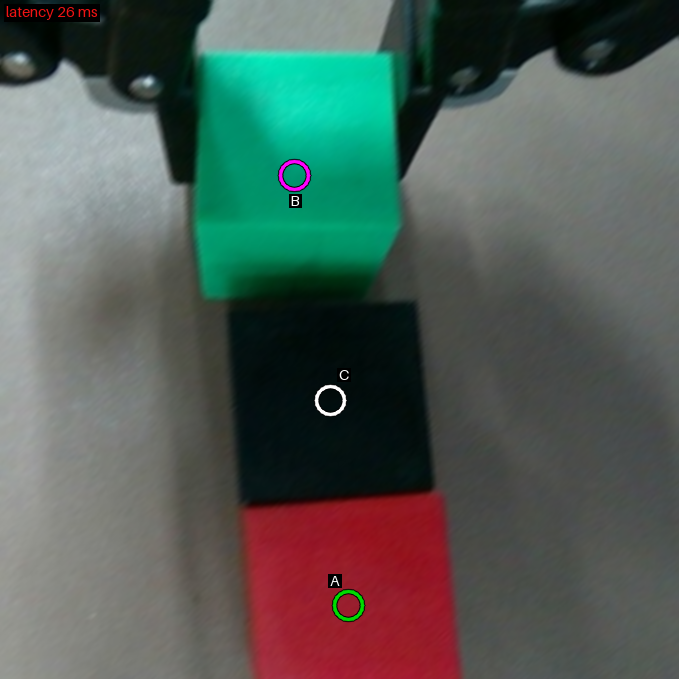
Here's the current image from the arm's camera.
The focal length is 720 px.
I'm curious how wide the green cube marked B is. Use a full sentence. Side to side, the width of the green cube marked B is about 1.4in.
